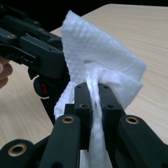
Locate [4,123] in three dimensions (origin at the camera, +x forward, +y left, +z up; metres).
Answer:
(0.259, 0.140, -0.069)

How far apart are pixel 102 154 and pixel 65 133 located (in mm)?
29

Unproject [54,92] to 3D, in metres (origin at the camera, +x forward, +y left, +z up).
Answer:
(0.147, 0.028, -0.008)

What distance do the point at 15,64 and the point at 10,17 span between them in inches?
11.53

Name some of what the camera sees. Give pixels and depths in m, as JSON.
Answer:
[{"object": "white textured wipe", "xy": [96, 59], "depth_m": 0.113}]

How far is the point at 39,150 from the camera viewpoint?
6.0cm

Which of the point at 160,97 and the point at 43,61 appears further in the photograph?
the point at 160,97

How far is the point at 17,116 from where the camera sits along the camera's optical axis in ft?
0.872

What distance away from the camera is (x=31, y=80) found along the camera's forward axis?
0.341 metres

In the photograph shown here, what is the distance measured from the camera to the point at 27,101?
292 millimetres

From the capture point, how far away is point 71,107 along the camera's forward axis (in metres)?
0.084

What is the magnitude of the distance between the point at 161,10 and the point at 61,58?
19.48 inches

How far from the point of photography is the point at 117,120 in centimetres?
7.5

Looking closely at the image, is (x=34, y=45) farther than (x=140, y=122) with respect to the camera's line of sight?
Yes

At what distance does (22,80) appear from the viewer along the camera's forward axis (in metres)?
0.350

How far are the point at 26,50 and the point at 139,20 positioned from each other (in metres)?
0.438

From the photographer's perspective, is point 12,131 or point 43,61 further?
point 12,131

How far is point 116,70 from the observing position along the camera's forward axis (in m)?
0.115
